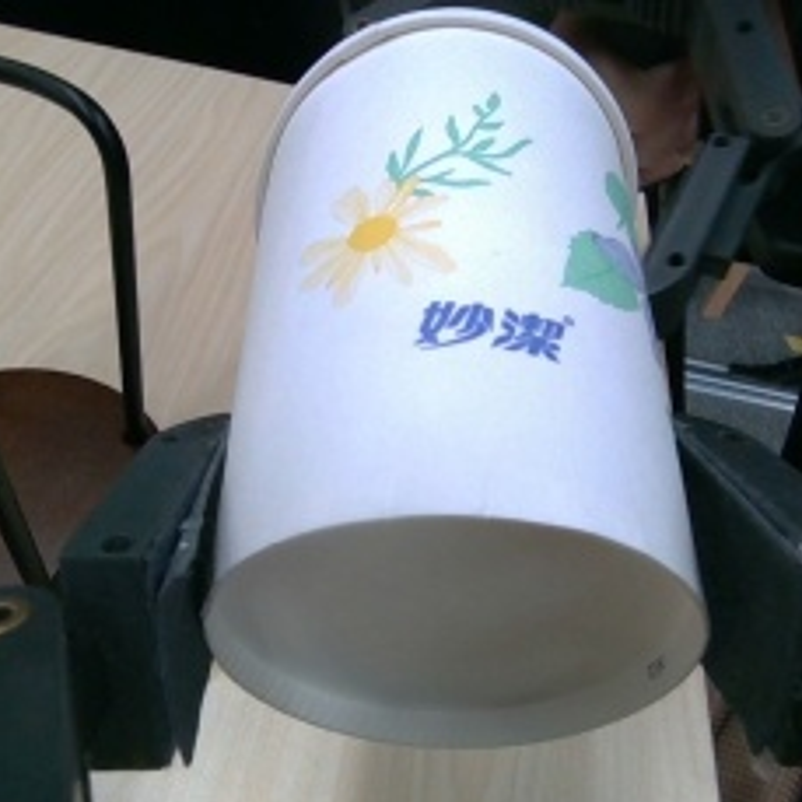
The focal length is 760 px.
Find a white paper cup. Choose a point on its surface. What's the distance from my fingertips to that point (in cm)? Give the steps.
Where the fingertips would meet: at (436, 471), depth ~ 11.4 cm
White paper cup: at (457, 604), depth ~ 7.2 cm
Ahead = object depth - fingertip depth = 7.2 - 11.4 = -4.2 cm
Right of the fingertips ~ -0.2 cm
Down from the fingertips ~ 1.0 cm
Straight-line distance = sqrt(ahead**2 + right**2 + down**2) = sqrt((-4.2)**2 + (-0.2)**2 + 1.0**2) = 4.3 cm
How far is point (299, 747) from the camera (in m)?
0.210
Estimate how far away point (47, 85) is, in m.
0.186
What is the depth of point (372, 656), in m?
0.080
